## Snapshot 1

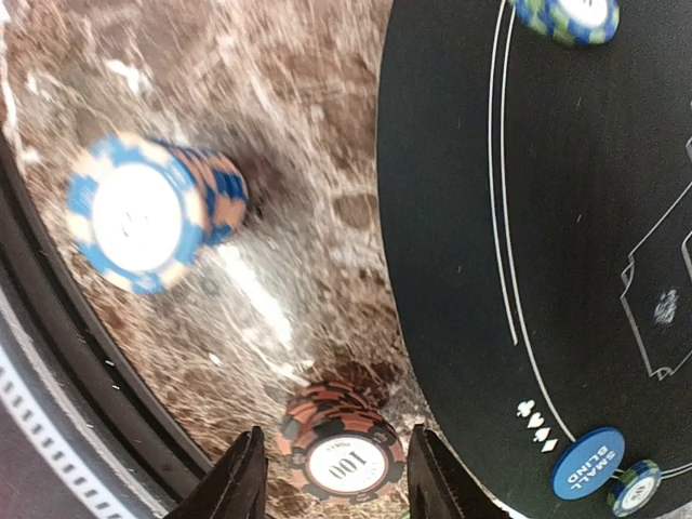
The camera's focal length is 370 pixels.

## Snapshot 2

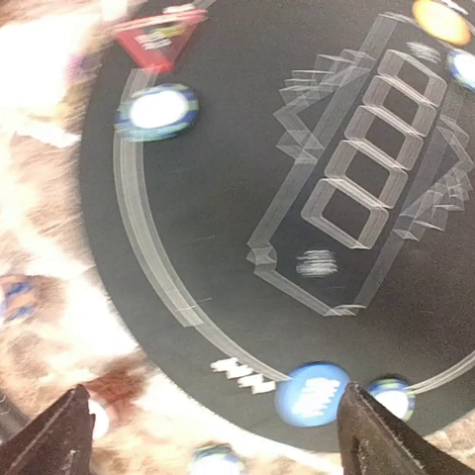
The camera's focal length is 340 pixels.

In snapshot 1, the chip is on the right.
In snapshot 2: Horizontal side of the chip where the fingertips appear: right
